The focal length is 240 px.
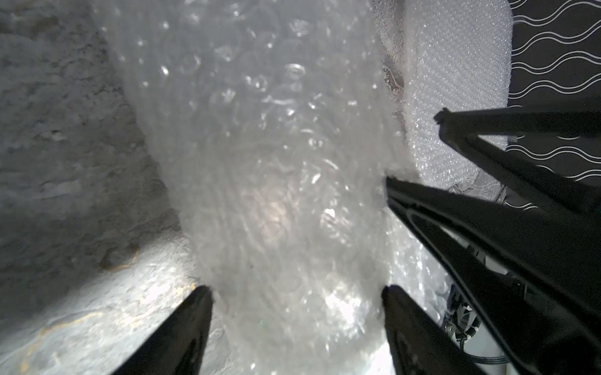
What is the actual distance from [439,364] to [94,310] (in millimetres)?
132

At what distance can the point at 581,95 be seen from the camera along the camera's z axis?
17.52 inches

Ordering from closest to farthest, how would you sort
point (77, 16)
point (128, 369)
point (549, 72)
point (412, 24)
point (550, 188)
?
point (128, 369) < point (77, 16) < point (550, 188) < point (412, 24) < point (549, 72)

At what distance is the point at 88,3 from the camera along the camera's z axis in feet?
0.296

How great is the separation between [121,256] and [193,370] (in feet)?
0.183

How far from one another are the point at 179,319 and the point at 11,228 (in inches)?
2.78

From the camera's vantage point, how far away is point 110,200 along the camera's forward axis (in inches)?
4.17

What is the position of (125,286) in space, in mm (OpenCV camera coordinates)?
(-80, 42, 115)

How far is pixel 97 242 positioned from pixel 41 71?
6.6 centimetres

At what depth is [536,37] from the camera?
0.461 m

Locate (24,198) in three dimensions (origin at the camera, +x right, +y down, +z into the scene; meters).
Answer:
(-0.102, 0.003, 0.090)

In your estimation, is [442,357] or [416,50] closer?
[442,357]

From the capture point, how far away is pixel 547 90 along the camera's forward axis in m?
0.477

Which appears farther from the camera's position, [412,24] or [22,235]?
[412,24]

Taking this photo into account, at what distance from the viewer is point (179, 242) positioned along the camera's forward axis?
12.6 cm

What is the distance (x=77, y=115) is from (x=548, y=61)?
0.718m

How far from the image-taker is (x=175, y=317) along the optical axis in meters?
0.083

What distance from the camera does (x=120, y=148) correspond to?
105mm

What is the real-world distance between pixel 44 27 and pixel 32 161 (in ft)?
0.153

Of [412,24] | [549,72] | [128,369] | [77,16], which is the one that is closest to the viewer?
[128,369]

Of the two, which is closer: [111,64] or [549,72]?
[111,64]

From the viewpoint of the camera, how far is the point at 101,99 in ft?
0.322

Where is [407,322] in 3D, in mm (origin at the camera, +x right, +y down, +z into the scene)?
(35, 41, 83)
